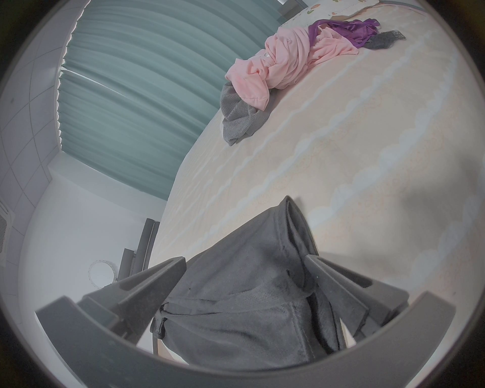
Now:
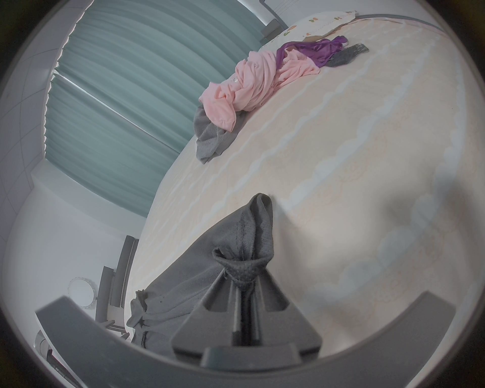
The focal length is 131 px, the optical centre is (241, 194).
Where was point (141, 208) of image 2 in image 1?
[161, 191]
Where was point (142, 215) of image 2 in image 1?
[163, 198]
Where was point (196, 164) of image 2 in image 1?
[222, 146]
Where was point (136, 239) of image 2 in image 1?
[157, 222]
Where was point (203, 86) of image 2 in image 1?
[221, 68]
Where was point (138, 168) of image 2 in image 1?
[157, 152]
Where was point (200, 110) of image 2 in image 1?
[228, 88]
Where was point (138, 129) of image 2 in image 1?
[154, 114]
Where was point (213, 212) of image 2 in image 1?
[252, 198]
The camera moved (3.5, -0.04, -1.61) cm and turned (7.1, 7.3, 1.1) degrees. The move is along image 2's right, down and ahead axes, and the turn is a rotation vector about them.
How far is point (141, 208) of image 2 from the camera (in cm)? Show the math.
In image 1: (161, 191)
Lens distortion: too large to triangulate
Depth by eye ~ 212.1 cm
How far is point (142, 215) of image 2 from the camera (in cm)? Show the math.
In image 1: (163, 198)
Lens distortion: too large to triangulate
Depth by eye ~ 226.0 cm
